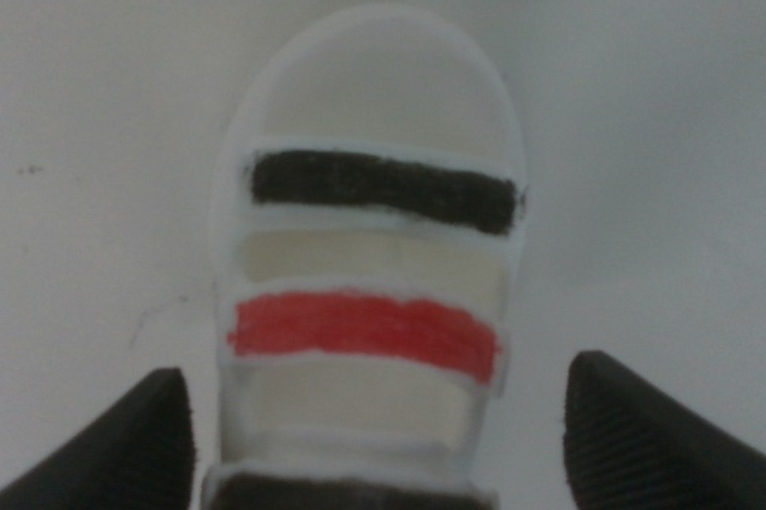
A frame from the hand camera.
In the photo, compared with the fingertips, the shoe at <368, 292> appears higher.
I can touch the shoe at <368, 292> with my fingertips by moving 0.3 centimeters to the left, 3.3 centimeters up and 1.8 centimeters back.
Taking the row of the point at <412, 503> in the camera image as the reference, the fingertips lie above it.
